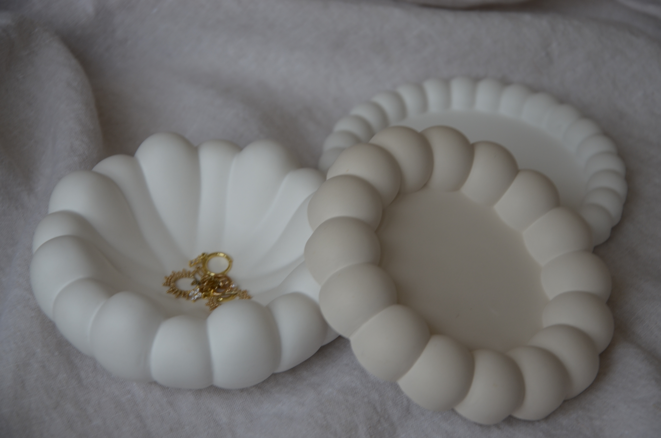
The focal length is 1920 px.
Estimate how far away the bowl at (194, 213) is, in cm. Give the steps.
Endpoints: (32, 286), (319, 286)
Actual span ≈ 10.8 cm
Apparent span = 319 - 32 = 287 px
Distance = focal length * actual span / apparent span = 1920 * 10.8 / 287 = 72.3 cm
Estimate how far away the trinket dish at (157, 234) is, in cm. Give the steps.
Endpoints: (32, 286), (318, 286)
Actual span ≈ 10.7 cm
Apparent span = 318 - 32 = 286 px
Distance = focal length * actual span / apparent span = 1920 * 10.7 / 286 = 71.8 cm
